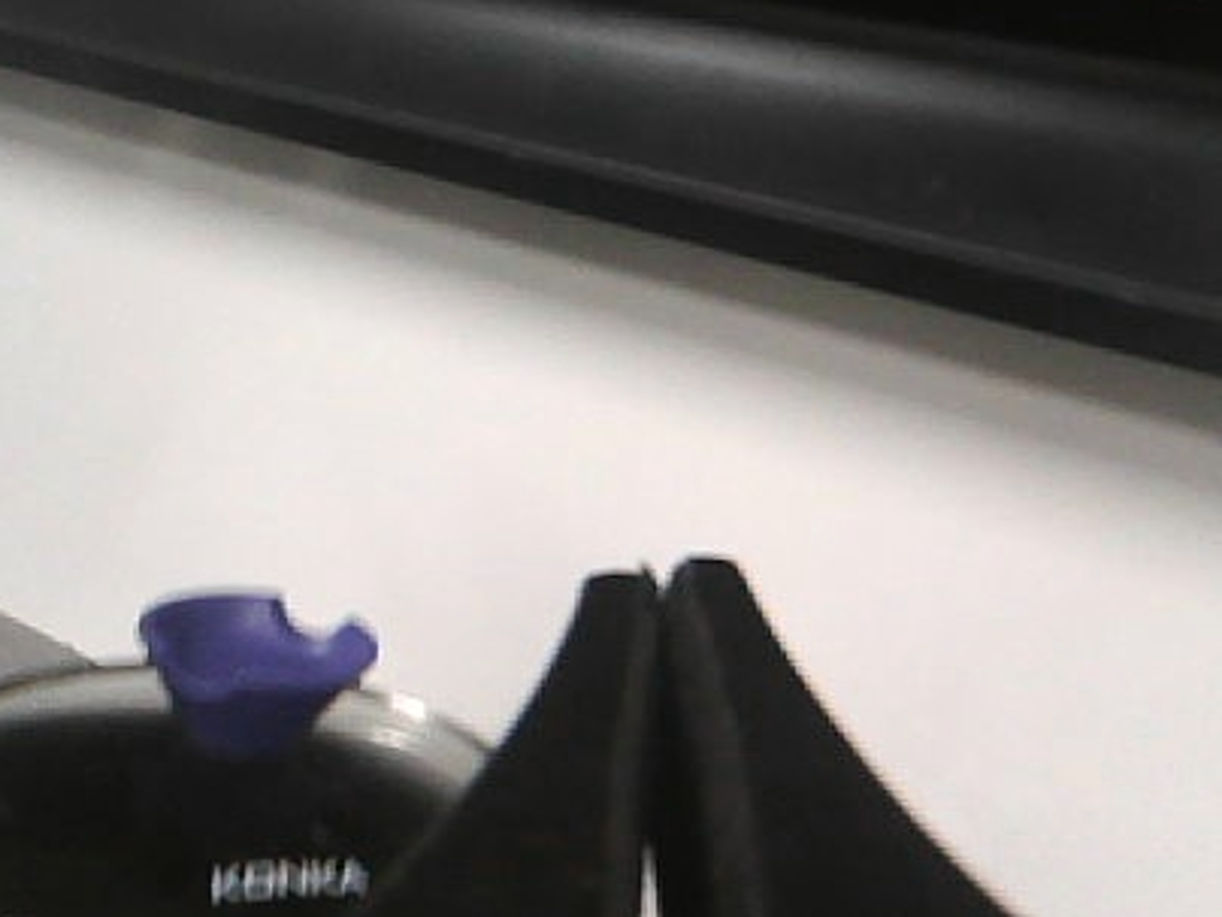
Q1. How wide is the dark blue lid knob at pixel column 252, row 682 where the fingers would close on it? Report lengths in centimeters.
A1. 4.8

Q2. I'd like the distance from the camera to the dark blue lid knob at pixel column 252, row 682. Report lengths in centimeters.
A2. 36.6

